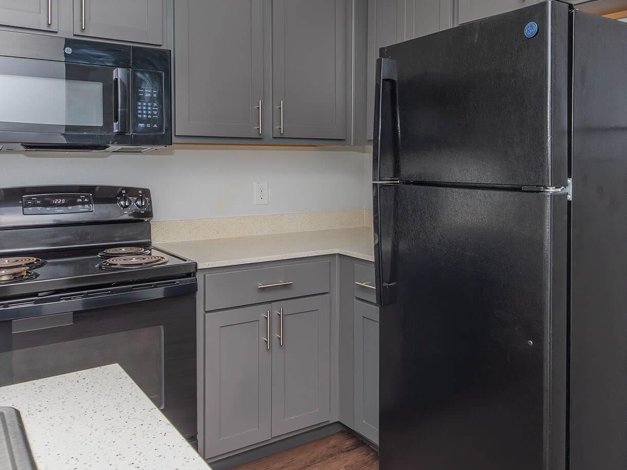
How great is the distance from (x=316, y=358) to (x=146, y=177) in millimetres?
1108

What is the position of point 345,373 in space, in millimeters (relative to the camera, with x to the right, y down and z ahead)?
(151, 607, 2650)

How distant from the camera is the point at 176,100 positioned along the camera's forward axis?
94.2 inches

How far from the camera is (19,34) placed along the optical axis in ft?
6.74

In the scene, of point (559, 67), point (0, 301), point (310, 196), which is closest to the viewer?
point (559, 67)

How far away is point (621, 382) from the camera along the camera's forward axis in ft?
5.30

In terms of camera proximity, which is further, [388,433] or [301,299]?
[301,299]

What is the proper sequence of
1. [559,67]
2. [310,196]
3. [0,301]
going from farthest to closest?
[310,196]
[0,301]
[559,67]

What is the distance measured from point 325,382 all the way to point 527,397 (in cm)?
126

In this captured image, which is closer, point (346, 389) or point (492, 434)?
point (492, 434)

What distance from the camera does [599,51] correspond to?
1472 millimetres

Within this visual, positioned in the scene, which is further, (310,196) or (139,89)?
(310,196)

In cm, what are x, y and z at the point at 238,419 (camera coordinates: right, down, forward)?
(-29, 73, 245)

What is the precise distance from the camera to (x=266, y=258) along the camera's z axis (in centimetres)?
243

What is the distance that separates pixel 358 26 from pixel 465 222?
1.53 meters

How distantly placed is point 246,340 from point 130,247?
2.09ft

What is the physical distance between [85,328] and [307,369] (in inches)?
37.8

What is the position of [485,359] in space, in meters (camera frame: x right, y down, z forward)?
(0.48, 0.34, 1.64)

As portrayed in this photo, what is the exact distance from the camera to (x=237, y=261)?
2359mm

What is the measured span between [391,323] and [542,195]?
2.54 feet

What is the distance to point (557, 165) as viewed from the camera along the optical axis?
56.1 inches

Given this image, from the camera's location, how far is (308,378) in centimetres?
262

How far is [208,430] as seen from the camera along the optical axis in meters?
2.40
